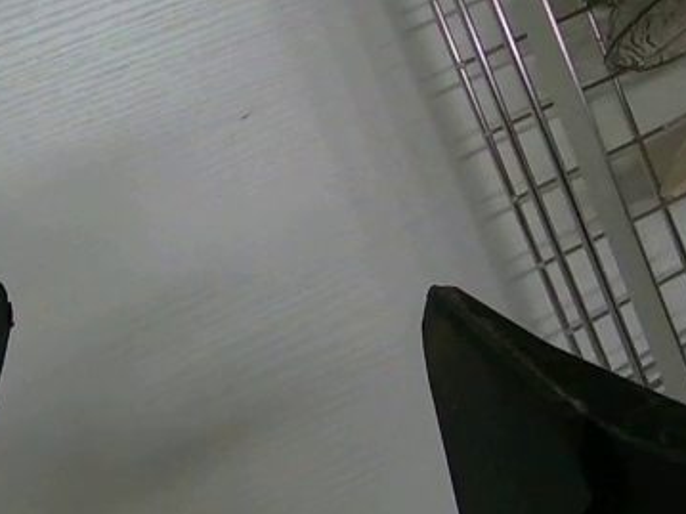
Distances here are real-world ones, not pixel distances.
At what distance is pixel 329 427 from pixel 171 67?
165 mm

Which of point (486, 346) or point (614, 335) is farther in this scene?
point (614, 335)

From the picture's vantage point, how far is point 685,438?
80 millimetres

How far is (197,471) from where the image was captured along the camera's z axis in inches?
12.15

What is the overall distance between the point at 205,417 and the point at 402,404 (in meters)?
0.086

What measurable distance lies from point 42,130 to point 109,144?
27mm

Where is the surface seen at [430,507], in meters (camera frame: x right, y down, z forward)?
(0.037, 0.109, 0.342)

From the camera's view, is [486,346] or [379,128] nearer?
[486,346]

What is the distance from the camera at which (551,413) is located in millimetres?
92

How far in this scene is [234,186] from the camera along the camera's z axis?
12.10 inches

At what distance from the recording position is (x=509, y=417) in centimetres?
10.7

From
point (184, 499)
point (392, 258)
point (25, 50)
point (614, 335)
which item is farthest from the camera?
point (614, 335)

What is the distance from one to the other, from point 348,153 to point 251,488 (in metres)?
0.146

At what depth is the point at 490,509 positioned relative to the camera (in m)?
0.115

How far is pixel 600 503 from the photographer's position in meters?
0.081

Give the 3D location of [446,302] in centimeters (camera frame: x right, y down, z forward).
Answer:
(1.8, 0.8, 13.8)

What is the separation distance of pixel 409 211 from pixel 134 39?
0.450ft

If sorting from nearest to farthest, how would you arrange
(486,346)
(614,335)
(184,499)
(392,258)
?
(486,346) < (184,499) < (392,258) < (614,335)

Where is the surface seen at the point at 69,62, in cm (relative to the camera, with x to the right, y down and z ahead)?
(-10.8, -7.8, 28.4)

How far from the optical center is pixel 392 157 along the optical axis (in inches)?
12.94

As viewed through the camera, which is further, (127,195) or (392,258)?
(392,258)

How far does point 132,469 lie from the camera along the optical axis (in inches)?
11.82

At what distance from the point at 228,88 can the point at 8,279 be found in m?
0.117
